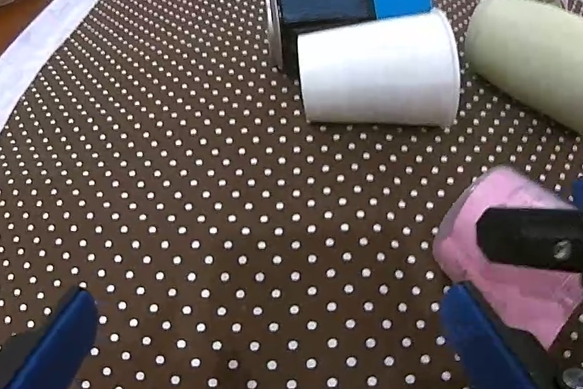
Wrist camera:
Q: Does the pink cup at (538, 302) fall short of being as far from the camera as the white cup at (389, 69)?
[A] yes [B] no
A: [A]
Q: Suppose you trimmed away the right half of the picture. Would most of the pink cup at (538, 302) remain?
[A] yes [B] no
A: [B]
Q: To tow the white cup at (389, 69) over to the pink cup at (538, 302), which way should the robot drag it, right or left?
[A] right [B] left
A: [A]
